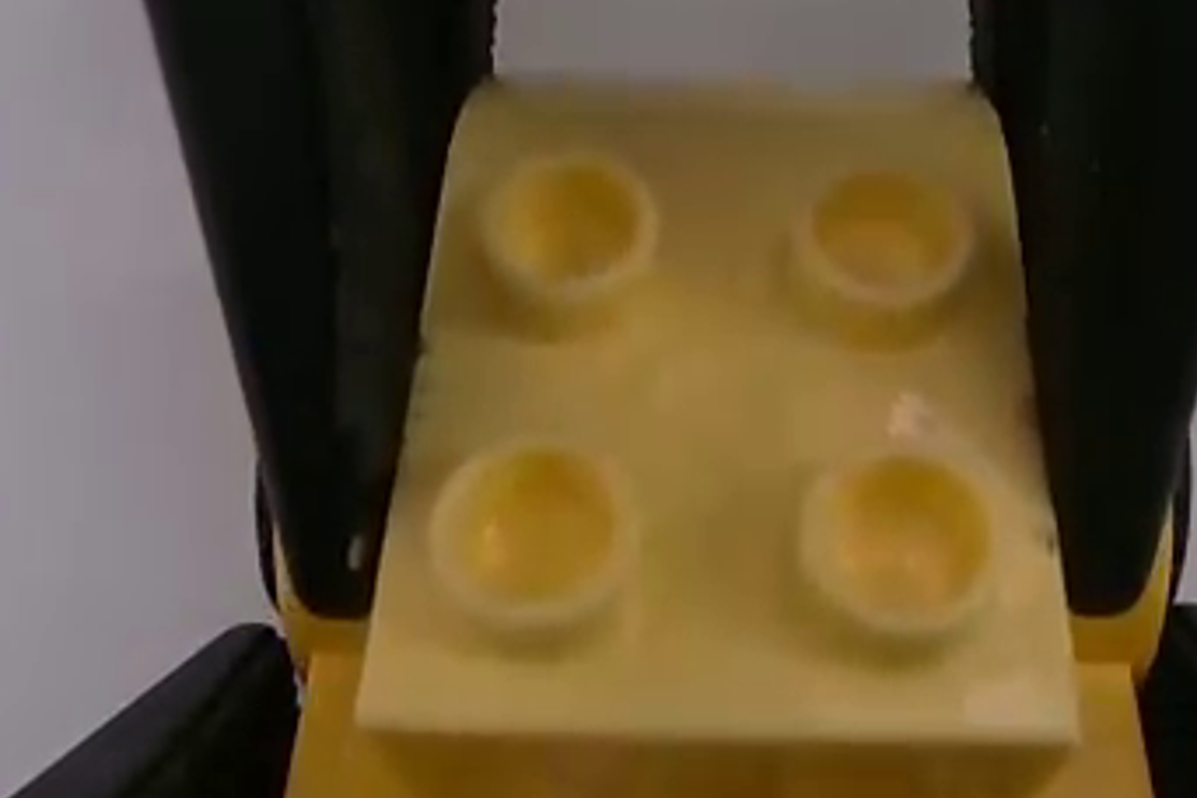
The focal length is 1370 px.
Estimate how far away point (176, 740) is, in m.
0.07
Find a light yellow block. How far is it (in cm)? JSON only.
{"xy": [670, 624], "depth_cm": 6.6}
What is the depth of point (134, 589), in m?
0.11
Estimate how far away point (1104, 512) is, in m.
0.07
